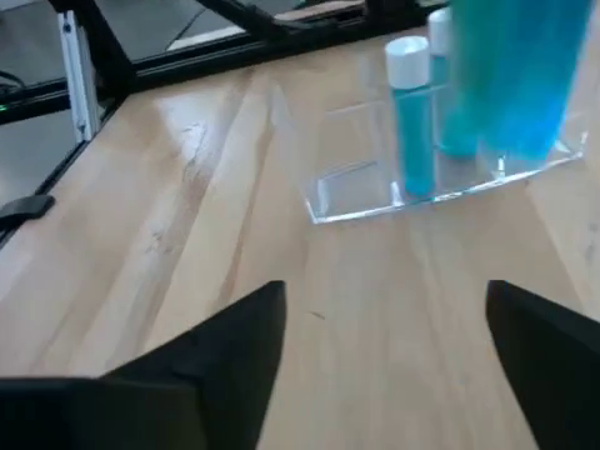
What's the left-right, up-down, front-back correction to get the jaws on the white cap at (408, 54)?
A) right by 2 cm, then up by 7 cm, then forward by 12 cm B) right by 2 cm, then down by 7 cm, then forward by 12 cm
A
